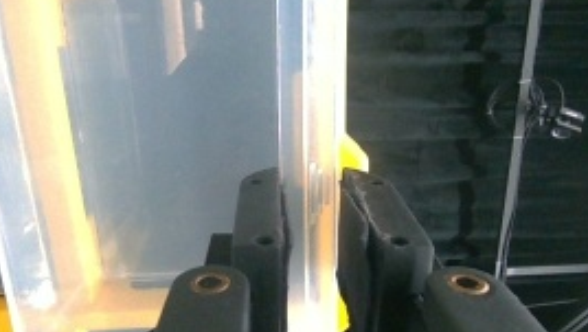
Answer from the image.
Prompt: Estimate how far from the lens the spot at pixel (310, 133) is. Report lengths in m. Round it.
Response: 0.11

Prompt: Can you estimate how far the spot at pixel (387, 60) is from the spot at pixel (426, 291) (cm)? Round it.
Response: 212

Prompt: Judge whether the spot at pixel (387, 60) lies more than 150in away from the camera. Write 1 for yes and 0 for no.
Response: 0

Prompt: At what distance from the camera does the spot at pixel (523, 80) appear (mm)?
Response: 2094

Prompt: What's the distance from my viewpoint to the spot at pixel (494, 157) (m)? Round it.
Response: 2.20

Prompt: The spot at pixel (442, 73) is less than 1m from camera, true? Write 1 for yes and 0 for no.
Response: 0

